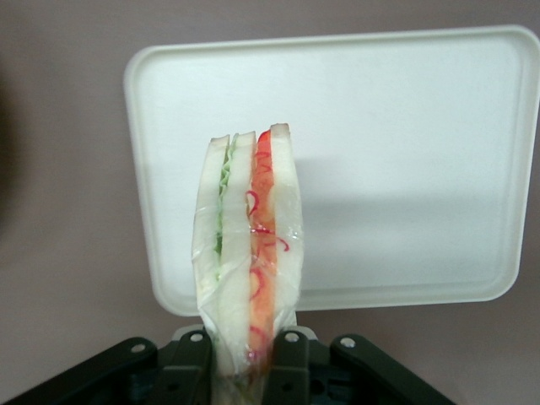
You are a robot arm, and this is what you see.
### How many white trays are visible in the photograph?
One

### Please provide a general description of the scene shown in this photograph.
A black gripper at the bottom of the view holds a wedge-shaped sandwich in clear wrapping, with white bread and green and orange-red layers. Behind it, a white rectangular tray with rounded corners rests on a plain greyish-brown surface. The tray appears to be empty.

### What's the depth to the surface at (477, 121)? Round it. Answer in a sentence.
The camera is separated from the surface at (477, 121) by 31cm.

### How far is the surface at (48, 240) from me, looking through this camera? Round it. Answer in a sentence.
Seen from the camera, the surface at (48, 240) lies at a depth of 34cm.

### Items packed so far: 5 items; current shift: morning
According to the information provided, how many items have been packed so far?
5 items

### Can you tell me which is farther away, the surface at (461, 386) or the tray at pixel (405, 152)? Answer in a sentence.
As for the surface at (461, 386) and the tray at pixel (405, 152), the farther away is the surface at (461, 386).

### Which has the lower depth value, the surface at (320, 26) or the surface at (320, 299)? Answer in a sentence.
Of the surface at (320, 26) and the surface at (320, 299), the lower depth value goes to the surface at (320, 26).

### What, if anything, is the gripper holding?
A wrapped sandwich

